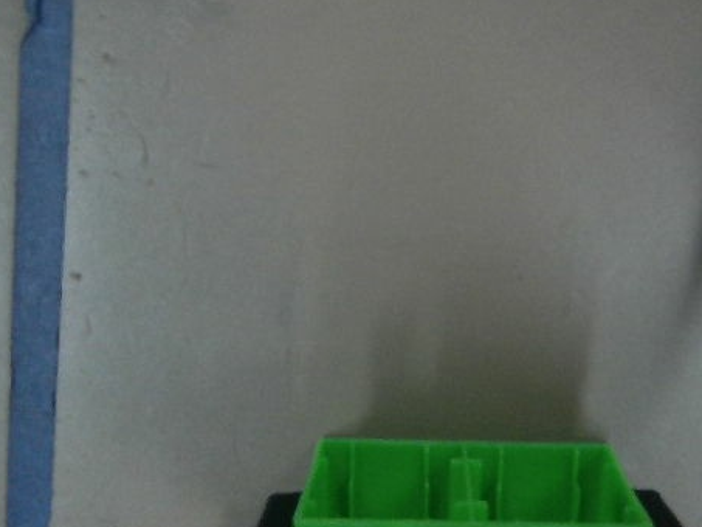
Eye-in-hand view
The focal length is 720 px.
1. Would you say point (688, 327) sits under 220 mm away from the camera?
Yep.
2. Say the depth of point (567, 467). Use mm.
144
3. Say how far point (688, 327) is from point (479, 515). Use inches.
2.3
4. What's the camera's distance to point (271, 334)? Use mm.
154
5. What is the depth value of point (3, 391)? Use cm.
16.4
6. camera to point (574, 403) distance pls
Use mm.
151
